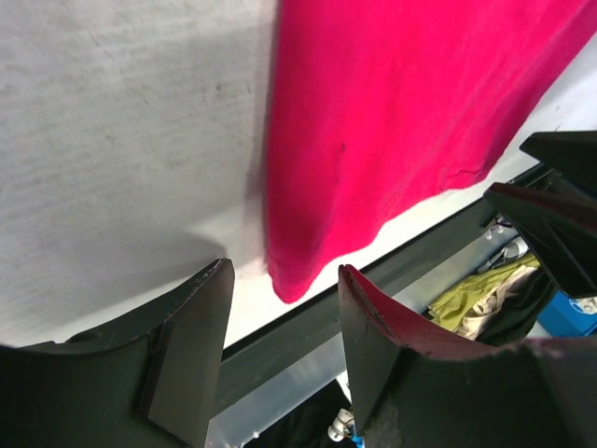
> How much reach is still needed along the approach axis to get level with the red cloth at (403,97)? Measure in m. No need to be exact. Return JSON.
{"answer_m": 0.03}
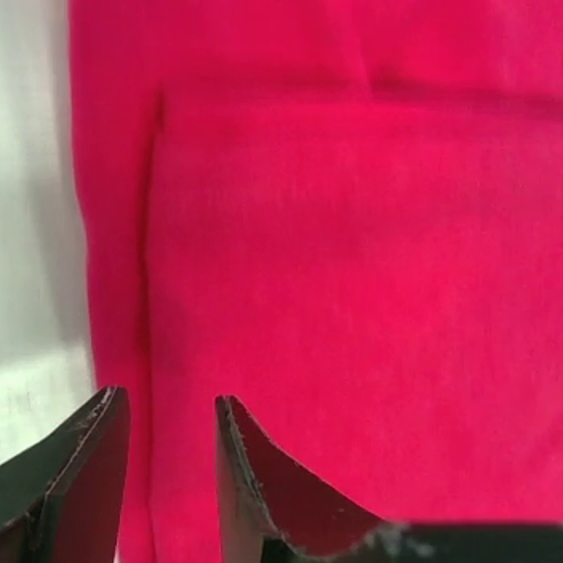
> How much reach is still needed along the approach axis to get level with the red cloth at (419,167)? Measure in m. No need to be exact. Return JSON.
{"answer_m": 0.08}
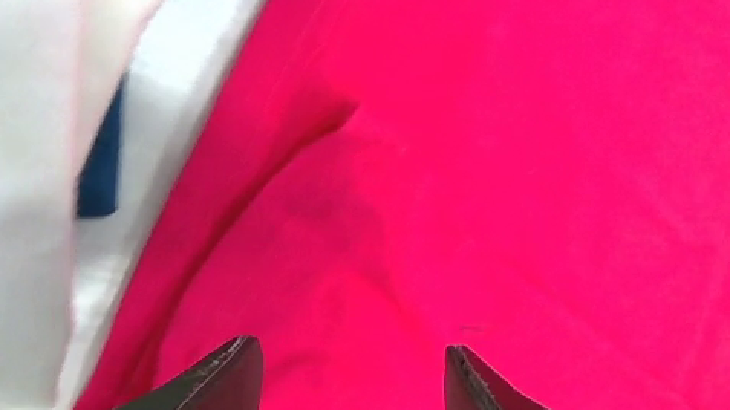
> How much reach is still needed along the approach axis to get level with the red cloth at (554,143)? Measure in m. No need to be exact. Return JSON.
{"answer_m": 0.11}
